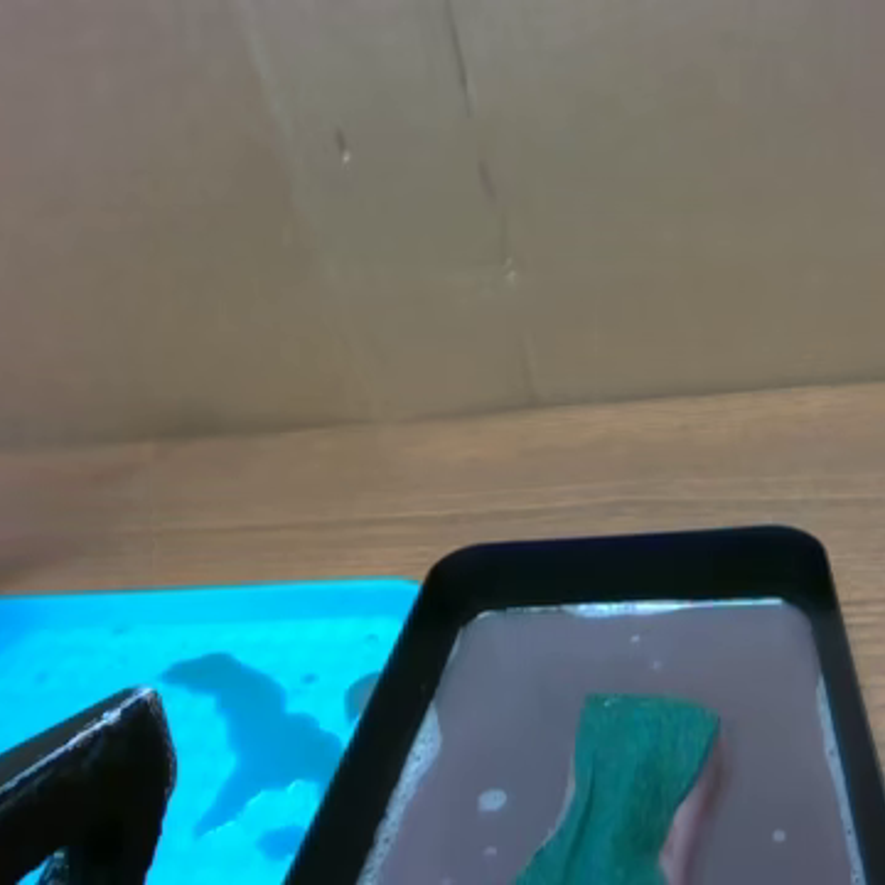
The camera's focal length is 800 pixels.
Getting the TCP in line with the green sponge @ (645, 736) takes 3.4 cm right and 14.8 cm down.
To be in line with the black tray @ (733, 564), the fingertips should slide 8.7 cm right.
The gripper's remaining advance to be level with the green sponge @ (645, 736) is 14.8 cm.
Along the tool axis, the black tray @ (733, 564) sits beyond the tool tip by 25.2 cm.
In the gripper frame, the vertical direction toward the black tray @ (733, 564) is down.
